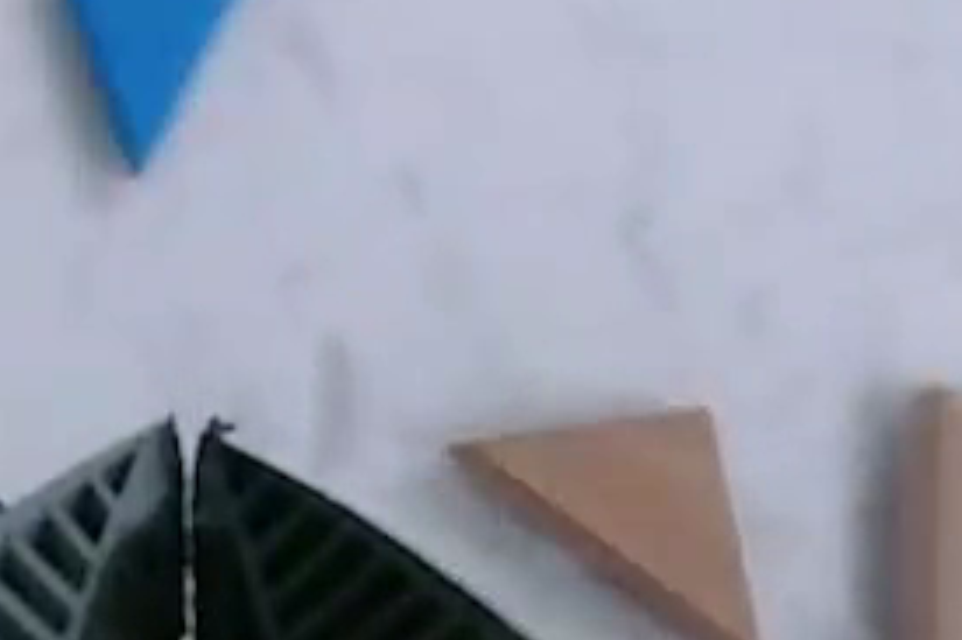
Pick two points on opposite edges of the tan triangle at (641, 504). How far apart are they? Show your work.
Physical span ≈ 2.5 cm
Edge pixels: (594, 570), (709, 412)
Apparent span = √((709 - 594)² + (570 - 412)²) = 195 px
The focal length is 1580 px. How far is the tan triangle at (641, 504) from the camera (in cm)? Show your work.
Distance from the camera = focal length · physical span / apparent span = 1580 · 2.5 / 195 = 20.3 cm
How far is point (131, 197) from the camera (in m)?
0.21
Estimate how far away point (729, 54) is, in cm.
22.5
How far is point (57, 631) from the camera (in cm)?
10.6
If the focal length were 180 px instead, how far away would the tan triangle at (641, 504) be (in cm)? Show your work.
Distance from the camera = focal length · physical span / apparent span = 180 · 2.5 / 195 = 2.3 cm
